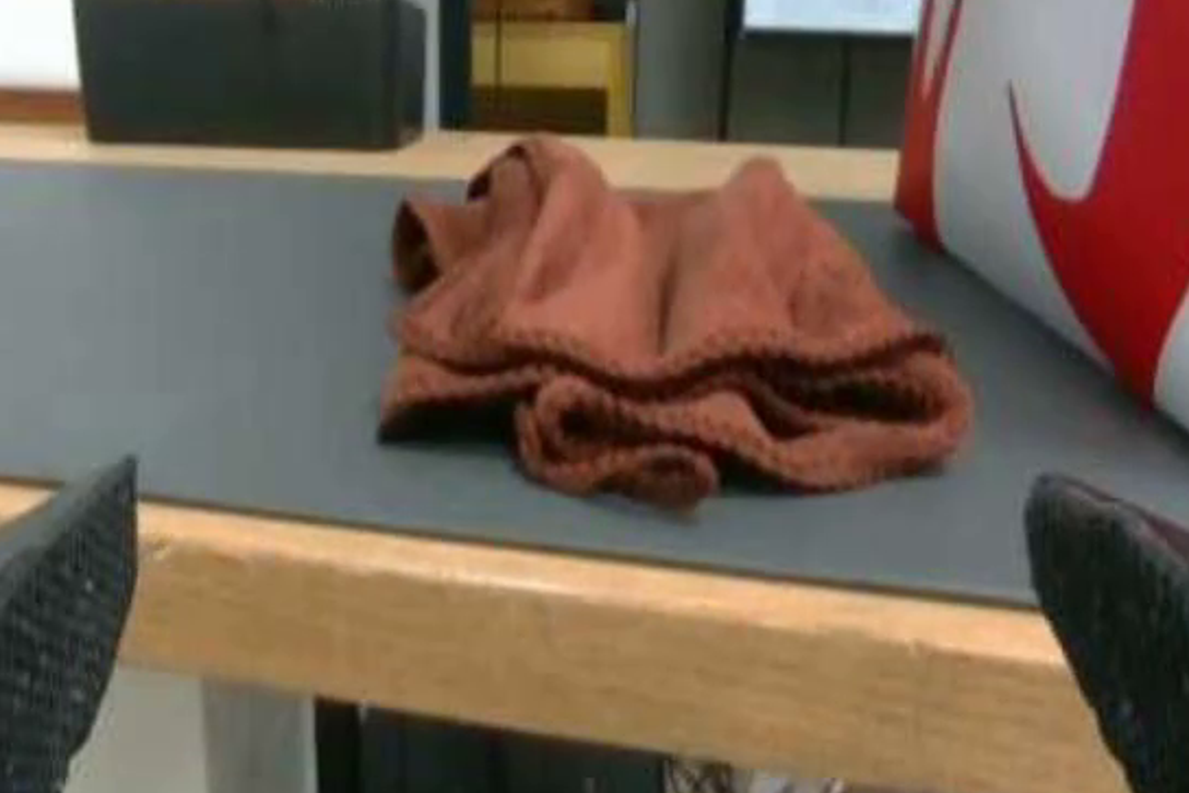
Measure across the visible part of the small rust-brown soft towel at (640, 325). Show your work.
True size ≈ 12.2 cm
Opposite edges: (408, 302), (948, 356)
Size in pixels = √((948 − 408)² + (356 − 302)²) = 543 px
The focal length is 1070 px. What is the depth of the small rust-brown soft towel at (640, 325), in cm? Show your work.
Depth = focal length × true size / size in pixels = 1070 × 12.2 / 543 = 24.0 cm
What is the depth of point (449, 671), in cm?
18.6
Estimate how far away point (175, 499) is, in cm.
20.5
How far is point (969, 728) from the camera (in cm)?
16.7
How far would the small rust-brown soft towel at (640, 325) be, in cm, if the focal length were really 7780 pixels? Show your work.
Depth = focal length × true size / size in pixels = 7780 × 12.2 / 543 = 174.8 cm
